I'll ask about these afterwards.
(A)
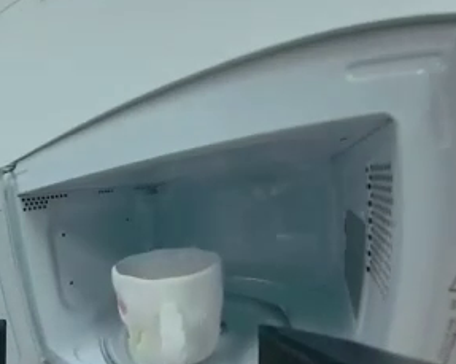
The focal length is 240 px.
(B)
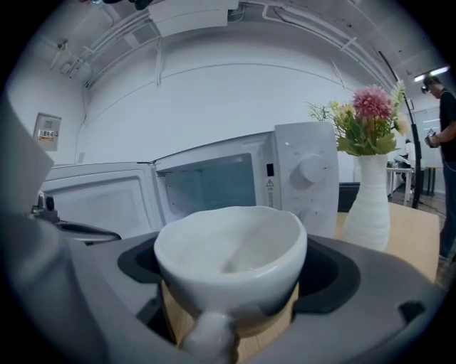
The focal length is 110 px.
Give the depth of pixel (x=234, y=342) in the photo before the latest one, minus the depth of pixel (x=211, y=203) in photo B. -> -29.0 cm
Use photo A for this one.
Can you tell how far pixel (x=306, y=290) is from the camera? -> roughly 32.5 cm
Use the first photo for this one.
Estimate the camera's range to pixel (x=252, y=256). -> roughly 37.6 cm
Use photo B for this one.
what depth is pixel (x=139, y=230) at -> roughly 23.0 cm
